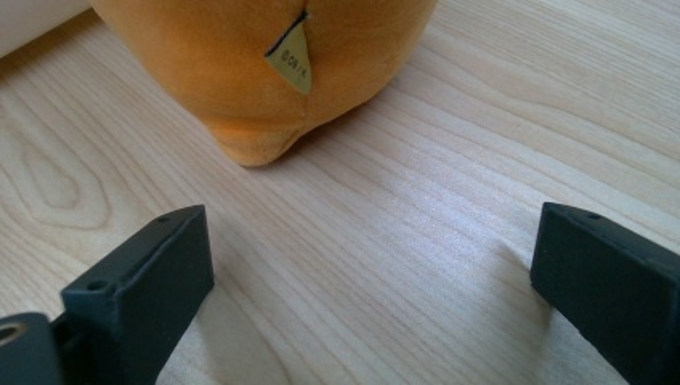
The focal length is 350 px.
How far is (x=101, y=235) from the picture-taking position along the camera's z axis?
107mm

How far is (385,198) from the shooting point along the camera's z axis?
11.3 cm

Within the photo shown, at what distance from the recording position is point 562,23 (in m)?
0.151

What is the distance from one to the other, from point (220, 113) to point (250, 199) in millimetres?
33

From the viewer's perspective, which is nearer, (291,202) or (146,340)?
(146,340)

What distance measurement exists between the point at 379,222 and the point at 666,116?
0.116 m

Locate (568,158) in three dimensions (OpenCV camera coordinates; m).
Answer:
(0.080, -0.012, 0.120)

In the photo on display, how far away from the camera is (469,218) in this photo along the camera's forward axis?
0.360 ft

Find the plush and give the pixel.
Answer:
(265, 64)

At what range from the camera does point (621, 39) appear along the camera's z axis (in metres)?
0.146

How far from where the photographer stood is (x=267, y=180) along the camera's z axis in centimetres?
11.6

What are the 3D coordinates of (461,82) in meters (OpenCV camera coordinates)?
(0.048, -0.043, 0.135)

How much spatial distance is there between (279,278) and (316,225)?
0.064ft

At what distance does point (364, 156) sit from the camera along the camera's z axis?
0.394 ft

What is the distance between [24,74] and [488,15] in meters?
0.193

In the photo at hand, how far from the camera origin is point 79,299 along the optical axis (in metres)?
0.054

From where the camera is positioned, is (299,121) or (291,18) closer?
(291,18)

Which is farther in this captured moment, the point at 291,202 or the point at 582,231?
the point at 291,202
